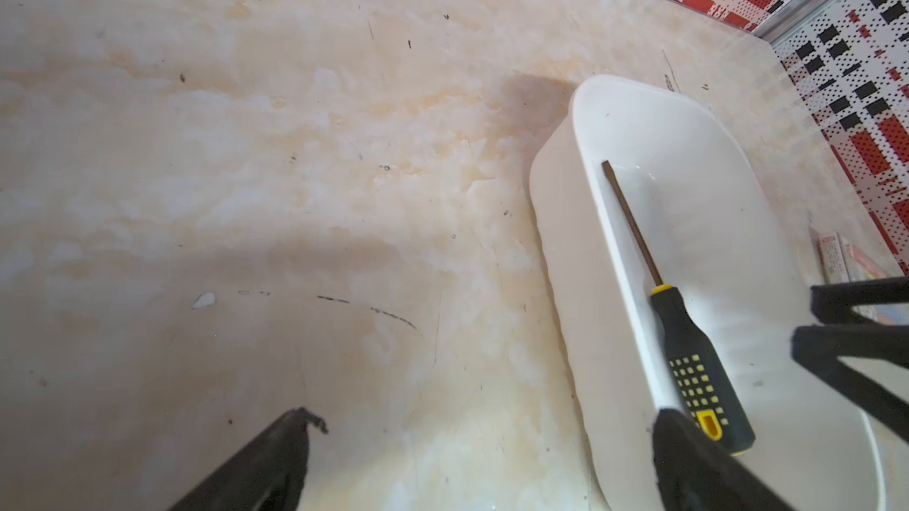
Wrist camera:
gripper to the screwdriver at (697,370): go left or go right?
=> Right.
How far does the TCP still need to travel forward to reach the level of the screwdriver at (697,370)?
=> 96mm.
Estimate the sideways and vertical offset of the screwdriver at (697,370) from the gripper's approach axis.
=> Right 135mm and down 85mm.
